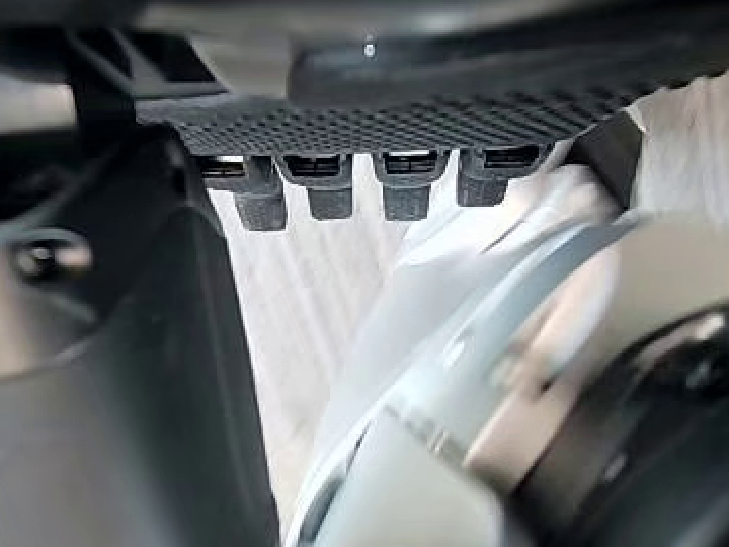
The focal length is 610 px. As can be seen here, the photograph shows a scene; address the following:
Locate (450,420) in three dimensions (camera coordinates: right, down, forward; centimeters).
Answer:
(1.4, 2.4, 10.1)

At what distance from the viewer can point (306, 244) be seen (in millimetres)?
691

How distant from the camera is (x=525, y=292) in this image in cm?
11.9

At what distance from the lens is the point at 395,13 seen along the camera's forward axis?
0.180 feet

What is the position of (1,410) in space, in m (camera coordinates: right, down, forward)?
(-0.028, 0.011, 0.046)

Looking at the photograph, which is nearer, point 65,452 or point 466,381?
point 65,452

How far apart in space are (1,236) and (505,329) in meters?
0.088

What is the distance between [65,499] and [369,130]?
5.8 centimetres

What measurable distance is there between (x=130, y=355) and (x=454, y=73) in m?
0.040

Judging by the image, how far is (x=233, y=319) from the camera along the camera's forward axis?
0.212 ft

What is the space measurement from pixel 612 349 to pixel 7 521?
81 millimetres

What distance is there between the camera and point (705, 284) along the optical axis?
0.126m

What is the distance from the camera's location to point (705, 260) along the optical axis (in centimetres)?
13.5

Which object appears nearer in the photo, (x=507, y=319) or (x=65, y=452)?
(x=65, y=452)

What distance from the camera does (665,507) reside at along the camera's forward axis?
6.4cm

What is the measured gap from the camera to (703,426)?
0.222ft

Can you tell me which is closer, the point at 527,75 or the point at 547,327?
the point at 527,75

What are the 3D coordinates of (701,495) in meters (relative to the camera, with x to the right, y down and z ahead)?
(0.035, 0.023, 0.062)

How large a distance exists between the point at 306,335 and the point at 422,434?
0.640m

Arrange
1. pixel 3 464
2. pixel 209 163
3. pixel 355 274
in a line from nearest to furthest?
pixel 3 464
pixel 209 163
pixel 355 274

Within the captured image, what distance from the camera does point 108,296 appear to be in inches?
1.93

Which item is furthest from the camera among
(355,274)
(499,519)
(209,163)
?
(355,274)
